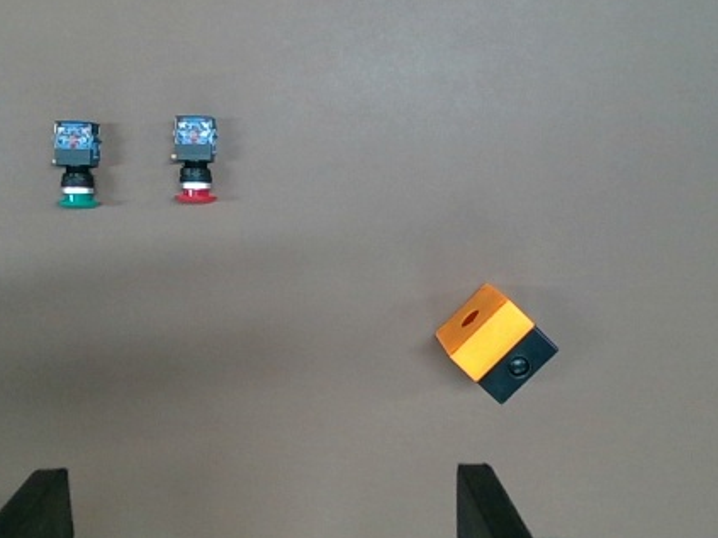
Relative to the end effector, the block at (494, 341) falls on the right.
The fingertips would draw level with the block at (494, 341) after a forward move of 398 mm.
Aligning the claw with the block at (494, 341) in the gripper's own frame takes 177 mm right and 77 mm down.
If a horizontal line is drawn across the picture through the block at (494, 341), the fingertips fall below it.
